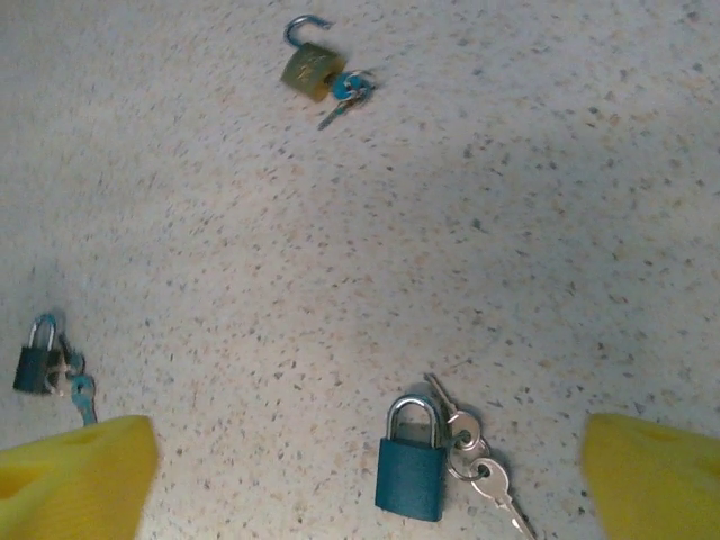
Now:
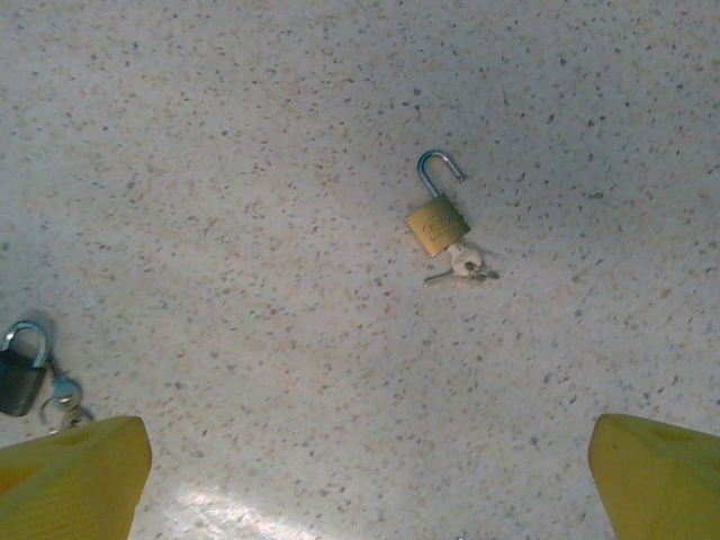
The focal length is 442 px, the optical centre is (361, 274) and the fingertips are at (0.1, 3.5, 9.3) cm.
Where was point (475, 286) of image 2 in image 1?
[365, 105]
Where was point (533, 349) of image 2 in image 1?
[442, 130]
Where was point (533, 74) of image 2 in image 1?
out of view
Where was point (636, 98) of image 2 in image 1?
out of view
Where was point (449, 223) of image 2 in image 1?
[316, 59]
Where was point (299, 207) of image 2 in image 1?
[210, 128]
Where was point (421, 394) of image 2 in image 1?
[343, 231]
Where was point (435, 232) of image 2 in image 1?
[311, 76]
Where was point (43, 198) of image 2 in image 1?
[51, 224]
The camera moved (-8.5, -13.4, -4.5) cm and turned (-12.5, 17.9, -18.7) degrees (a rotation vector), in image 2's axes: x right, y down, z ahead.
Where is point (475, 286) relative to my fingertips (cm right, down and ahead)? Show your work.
In image 1: (365, 105)
Lens distortion: small
With the camera's turn undone = (365, 105) rotated by (12.5, -17.9, 18.7) degrees = (298, -36)
Disparity in y = -36 − 286 = -322 px
Pixels from centre = -36 − 274 = -310 px
Depth = (focal length × move down − pixels from centre × move ahead) / disparity = (442 × (-13.4) − (-310) × (-4.5)) / (-322) = (-5922.8 − 1395) / (-322) = -7317.8 / (-322) = 22.7 cm
Right of the camera = (x − centre x) × depth / focal length = (475 − 361) × 22.7 / 442 = 5.9 cm
Down from the camera = (y − centre y) × depth / focal length = (286 − 274) × 22.7 / 442 = 0.6 cm
Offset = (right, down, depth) − fingertips = (5.9, 0.6, 22.7) − (0.1, 3.5, 9.3) = (5.8, -2.9, 13.4) cm
If I closed now, would that point be between the fingertips? no
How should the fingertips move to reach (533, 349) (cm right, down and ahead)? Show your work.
In image 1: (442, 130)
Lens distortion: small
With the camera's turn undone = (442, 130) rotated by (12.5, -17.9, 18.7) degrees = (367, 34)
Disparity in y = 34 − 349 = -315 px
Pixels from centre = 34 − 274 = -240 px
Depth = (focal length × move down − pixels from centre × move ahead) / disparity = (442 × (-13.4) − (-240) × (-4.5)) / (-315) = (-5922.8 − 1080) / (-315) = -7002.8 / (-315) = 22.2 cm
Right of the camera = (x − centre x) × depth / focal length = (533 − 361) × 22.2 / 442 = 8.6 cm
Down from the camera = (y − centre y) × depth / focal length = (349 − 274) × 22.2 / 442 = 3.8 cm
Offset = (right, down, depth) − fingertips = (8.6, 3.8, 22.2) − (0.1, 3.5, 9.3) = (8.5, 0.3, 12.9) cm
If I closed now, would that point be between the fingertips? no
